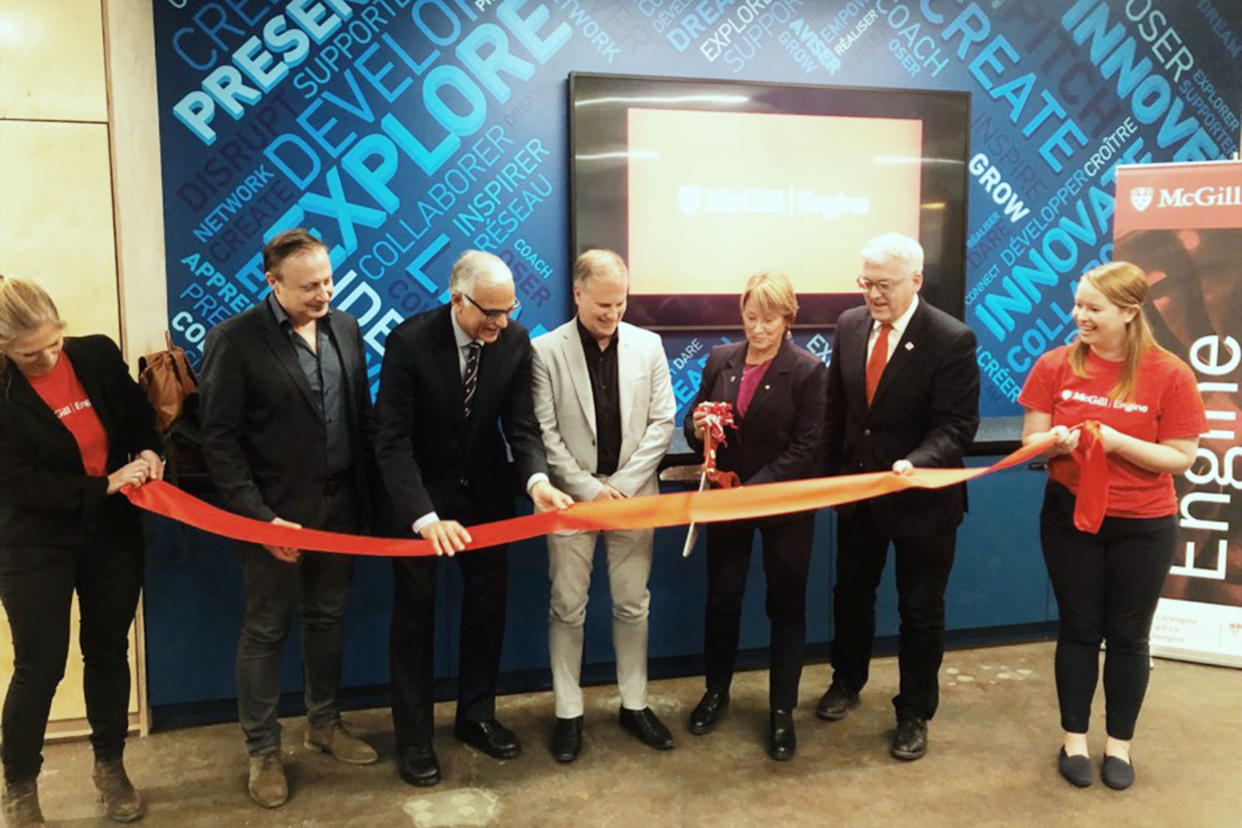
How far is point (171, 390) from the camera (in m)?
2.984
